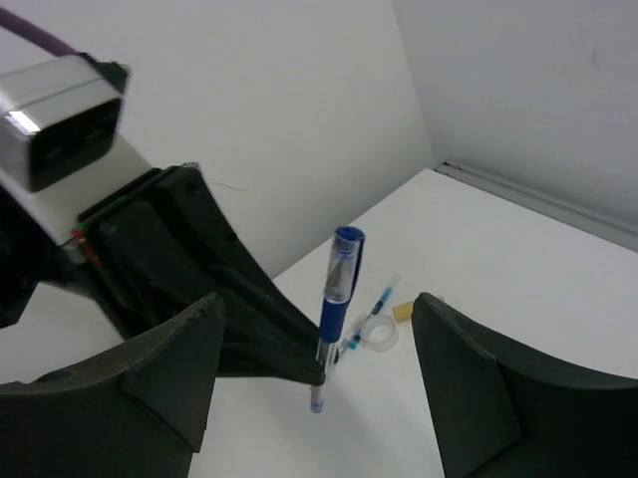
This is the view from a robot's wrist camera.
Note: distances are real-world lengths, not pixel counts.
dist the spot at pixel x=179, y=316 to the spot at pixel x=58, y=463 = 6.1 cm
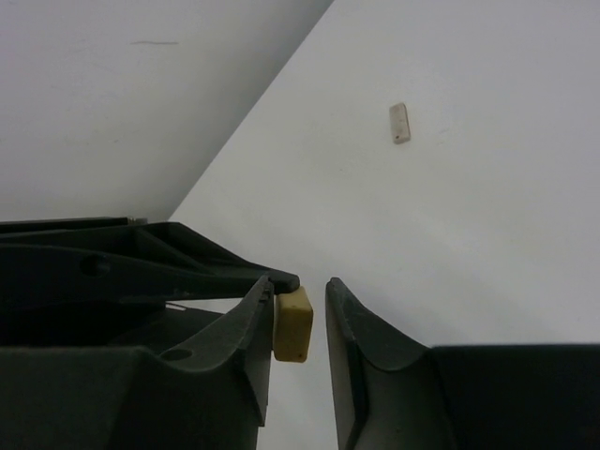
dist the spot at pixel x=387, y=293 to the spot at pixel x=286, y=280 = 27.8 cm
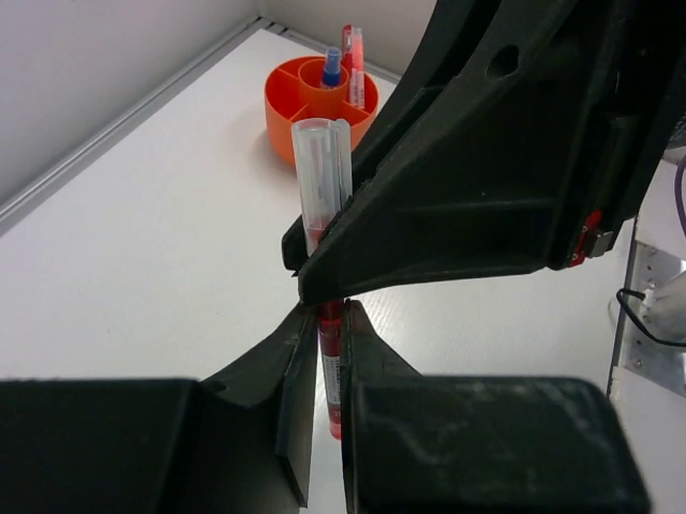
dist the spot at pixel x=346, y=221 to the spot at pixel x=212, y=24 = 76.7 cm
